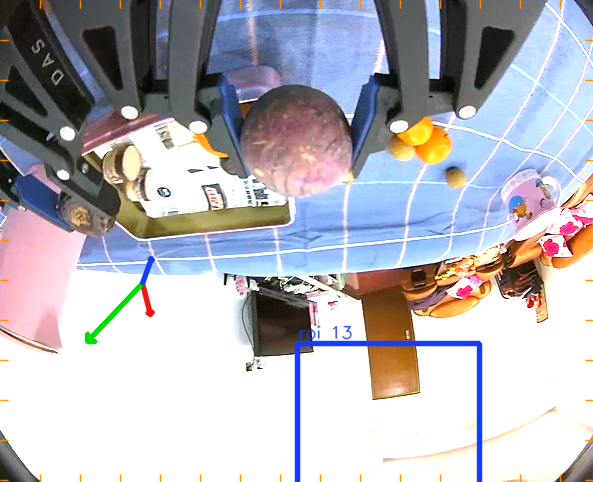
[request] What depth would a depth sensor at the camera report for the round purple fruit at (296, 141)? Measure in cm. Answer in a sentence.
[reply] Measured from the camera, the round purple fruit at (296, 141) is 7.5 cm away.
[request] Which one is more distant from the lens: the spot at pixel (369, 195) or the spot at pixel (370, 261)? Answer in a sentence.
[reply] Between the spot at pixel (369, 195) and the spot at pixel (370, 261), the object deeper in the scene is the spot at pixel (370, 261).
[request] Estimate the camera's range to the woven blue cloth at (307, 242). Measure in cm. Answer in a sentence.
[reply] The camera is separated from the woven blue cloth at (307, 242) by 30.7 cm.
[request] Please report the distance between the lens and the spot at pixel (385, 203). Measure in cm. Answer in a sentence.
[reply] The z-distance from the camera to the spot at pixel (385, 203) is 29.1 cm.
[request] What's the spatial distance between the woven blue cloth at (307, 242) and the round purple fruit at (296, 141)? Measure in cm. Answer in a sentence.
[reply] The straight-line distance between the woven blue cloth at (307, 242) and the round purple fruit at (296, 141) is 23.5 cm.
